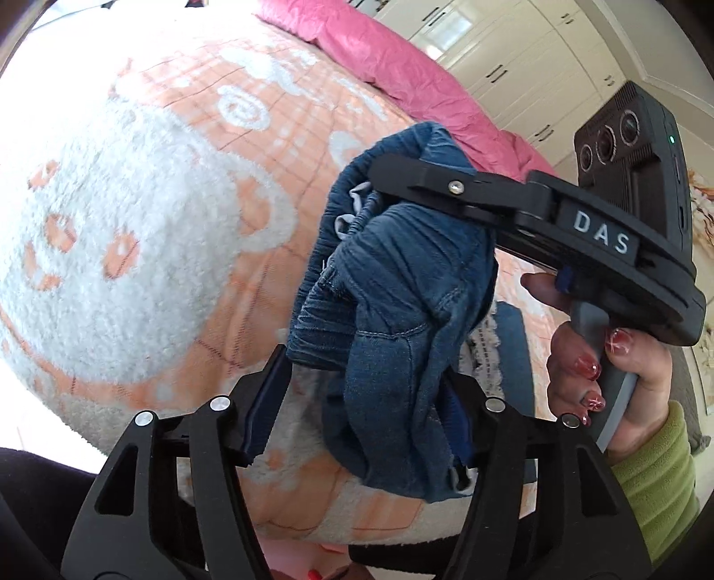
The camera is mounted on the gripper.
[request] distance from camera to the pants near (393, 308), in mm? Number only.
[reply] 94
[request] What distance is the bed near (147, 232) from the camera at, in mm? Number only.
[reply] 110
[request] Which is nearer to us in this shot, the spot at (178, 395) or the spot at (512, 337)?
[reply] spot at (178, 395)
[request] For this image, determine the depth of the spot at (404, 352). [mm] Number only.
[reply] 93
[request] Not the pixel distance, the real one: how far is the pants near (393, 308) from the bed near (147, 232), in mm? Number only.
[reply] 127
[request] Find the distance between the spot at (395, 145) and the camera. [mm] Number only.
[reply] 109
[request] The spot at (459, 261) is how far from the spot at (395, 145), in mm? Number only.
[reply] 58
